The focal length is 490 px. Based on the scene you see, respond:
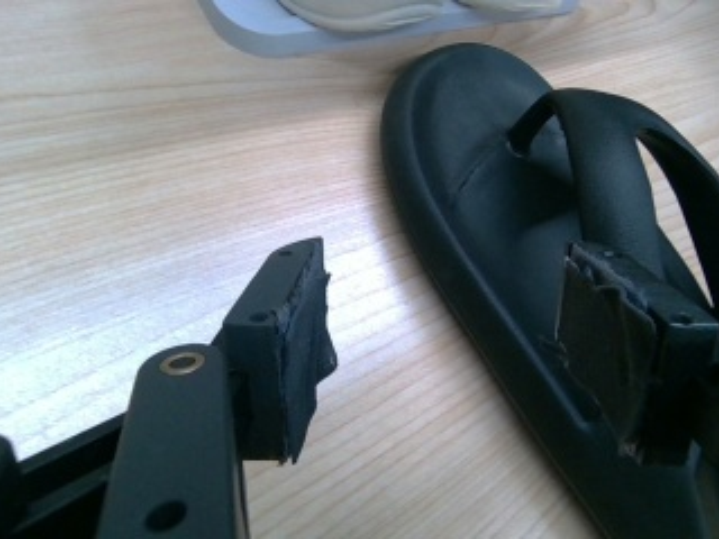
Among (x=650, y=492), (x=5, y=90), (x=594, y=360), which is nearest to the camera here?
(x=594, y=360)

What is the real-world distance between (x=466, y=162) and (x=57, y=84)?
15.4 centimetres

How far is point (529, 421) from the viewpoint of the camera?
6.54 inches

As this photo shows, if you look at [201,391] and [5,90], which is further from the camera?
[5,90]

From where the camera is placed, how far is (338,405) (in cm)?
16.3

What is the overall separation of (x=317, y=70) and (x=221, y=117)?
5.2cm

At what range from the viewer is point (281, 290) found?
0.083m

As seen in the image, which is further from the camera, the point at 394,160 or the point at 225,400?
the point at 394,160

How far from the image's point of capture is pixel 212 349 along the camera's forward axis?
7.4 cm

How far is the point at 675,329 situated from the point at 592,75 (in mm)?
264

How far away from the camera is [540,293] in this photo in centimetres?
18.3

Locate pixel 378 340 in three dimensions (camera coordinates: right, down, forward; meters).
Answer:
(0.007, 0.025, 0.176)

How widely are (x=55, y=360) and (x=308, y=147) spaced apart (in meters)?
0.115

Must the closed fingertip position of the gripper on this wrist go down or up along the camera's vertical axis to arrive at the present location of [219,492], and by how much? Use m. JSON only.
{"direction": "down", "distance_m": 0.021}

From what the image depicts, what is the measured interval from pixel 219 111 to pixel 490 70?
4.83 inches

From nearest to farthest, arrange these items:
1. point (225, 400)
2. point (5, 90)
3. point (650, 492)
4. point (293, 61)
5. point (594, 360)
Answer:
point (225, 400) < point (594, 360) < point (650, 492) < point (5, 90) < point (293, 61)

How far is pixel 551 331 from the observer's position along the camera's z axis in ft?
0.564

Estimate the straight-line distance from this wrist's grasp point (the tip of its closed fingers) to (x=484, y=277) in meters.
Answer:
0.064

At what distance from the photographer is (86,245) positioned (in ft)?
0.525

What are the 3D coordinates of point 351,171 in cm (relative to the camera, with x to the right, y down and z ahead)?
(-0.3, -4.0, 20.1)

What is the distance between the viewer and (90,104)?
0.589 ft

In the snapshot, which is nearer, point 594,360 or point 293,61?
point 594,360

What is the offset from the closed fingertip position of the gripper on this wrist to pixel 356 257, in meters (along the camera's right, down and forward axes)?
(-0.019, -0.007, 0.076)

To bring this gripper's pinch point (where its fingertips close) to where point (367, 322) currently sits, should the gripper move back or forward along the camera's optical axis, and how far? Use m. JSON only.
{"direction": "forward", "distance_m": 0.067}

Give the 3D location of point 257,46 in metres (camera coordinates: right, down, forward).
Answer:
(-0.042, -0.093, 0.206)

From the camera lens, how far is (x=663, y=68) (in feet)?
1.016

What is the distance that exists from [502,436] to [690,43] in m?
0.335
